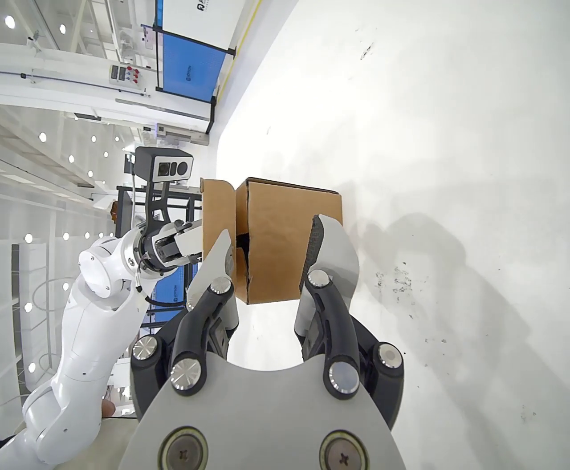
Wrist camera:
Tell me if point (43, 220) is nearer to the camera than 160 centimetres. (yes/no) No
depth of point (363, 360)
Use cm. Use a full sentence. Point (363, 360) is at a depth of 6.7 centimetres.
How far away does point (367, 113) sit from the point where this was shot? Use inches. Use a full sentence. In camera coordinates, point (367, 113) has a depth of 5.9 inches.
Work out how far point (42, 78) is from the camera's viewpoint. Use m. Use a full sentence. The distance from the camera to point (42, 78) is 2.544 metres.
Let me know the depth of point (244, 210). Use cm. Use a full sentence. The camera is separated from point (244, 210) by 13.7 centimetres.
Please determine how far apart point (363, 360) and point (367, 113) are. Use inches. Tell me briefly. Straight-line distance, point (363, 360) to point (367, 113): 6.2 inches.
